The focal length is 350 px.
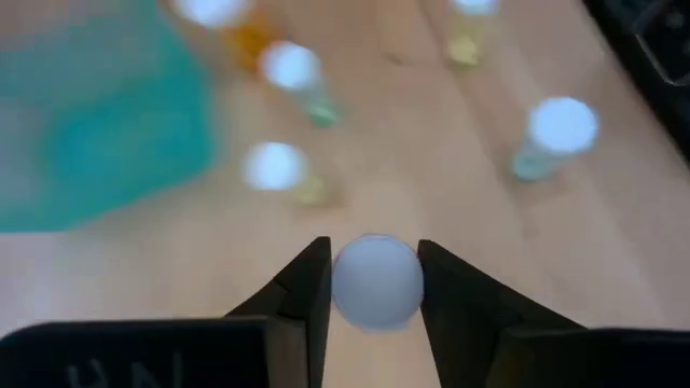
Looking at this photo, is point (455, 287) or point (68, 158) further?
point (68, 158)

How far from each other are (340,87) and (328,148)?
0.161 ft

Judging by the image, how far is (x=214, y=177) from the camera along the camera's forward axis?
0.277 meters

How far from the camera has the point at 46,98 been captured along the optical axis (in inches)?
11.66

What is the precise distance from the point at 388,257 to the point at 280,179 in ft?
0.361

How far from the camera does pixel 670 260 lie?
0.626ft

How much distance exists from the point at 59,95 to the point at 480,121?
13.57 inches

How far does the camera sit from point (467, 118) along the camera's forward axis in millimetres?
237

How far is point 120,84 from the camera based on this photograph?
305 millimetres

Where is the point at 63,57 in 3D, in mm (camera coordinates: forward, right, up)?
(268, -222, 109)

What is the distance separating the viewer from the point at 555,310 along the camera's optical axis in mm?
199

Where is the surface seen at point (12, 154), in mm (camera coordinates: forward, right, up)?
(286, -278, 36)

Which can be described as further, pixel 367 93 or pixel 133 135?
pixel 133 135

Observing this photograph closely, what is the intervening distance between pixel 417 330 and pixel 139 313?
0.690ft

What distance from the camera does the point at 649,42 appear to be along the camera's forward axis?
205mm

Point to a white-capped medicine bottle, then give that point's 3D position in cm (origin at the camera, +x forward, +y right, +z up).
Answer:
(375,281), at (9.5, 0.8, -2.3)

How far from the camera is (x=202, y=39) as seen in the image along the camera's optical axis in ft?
1.025

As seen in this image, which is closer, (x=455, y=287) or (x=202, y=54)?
(x=455, y=287)
